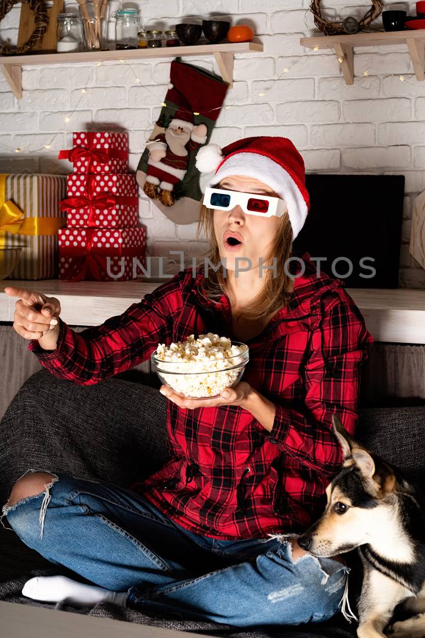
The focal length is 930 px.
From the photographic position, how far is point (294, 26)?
2.97m

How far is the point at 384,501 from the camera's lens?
1550mm

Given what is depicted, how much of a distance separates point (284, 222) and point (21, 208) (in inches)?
60.8

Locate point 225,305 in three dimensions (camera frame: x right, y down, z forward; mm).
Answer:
(28, -29, 1938)

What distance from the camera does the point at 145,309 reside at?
6.48 feet

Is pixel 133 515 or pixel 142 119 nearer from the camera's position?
pixel 133 515

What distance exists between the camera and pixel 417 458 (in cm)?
205

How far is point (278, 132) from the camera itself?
3.02m

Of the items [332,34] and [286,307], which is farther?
[332,34]

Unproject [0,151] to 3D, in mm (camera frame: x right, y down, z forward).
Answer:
(-790, -626, 3482)

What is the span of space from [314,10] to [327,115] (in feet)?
1.08

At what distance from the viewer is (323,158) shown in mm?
2964

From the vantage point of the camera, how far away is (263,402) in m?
1.62

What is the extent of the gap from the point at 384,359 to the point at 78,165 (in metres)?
1.36

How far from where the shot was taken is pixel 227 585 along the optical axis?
1.62 meters

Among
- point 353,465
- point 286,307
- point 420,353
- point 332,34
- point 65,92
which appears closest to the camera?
point 353,465

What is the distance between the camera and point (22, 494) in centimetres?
184

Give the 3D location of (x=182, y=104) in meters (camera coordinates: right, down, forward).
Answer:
(-0.10, -0.72, 3.10)

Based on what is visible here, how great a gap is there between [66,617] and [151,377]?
1.54 metres

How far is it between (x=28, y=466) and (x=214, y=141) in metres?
1.33

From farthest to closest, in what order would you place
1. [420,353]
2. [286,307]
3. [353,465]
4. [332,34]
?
[332,34], [420,353], [286,307], [353,465]

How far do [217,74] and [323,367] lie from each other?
5.34 ft
